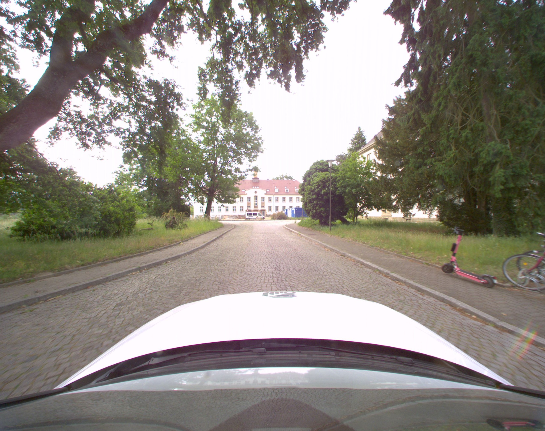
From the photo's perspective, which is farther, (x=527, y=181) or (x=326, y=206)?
(x=326, y=206)

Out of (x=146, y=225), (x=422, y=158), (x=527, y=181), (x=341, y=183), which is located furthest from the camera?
(x=146, y=225)

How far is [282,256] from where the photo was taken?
7417 mm

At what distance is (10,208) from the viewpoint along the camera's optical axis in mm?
6487

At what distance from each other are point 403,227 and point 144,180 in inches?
1500

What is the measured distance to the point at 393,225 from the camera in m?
17.6

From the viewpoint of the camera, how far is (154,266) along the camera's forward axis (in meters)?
6.59

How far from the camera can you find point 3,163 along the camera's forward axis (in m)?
7.28

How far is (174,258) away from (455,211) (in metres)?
13.4

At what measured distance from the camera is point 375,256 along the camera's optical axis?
24.0 ft

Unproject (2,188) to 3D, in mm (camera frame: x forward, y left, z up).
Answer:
(7670, 10293, 943)

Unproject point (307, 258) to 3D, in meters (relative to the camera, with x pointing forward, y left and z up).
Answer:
(7.06, -1.09, -1.52)

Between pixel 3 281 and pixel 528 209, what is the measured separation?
1583 cm

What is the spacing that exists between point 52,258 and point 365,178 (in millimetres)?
18744

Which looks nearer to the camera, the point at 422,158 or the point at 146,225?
the point at 422,158

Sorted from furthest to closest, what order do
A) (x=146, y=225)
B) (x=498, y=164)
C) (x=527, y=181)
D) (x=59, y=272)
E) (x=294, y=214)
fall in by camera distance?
(x=294, y=214)
(x=146, y=225)
(x=498, y=164)
(x=527, y=181)
(x=59, y=272)

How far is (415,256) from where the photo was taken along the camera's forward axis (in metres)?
6.82

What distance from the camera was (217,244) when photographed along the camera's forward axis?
37.3 feet

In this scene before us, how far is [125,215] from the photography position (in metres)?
12.8

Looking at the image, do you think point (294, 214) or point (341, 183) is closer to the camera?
point (341, 183)

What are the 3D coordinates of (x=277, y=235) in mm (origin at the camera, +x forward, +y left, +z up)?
(15072, -117, -1536)

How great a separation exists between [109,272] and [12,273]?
1976mm

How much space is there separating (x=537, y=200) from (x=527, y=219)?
29.7 inches
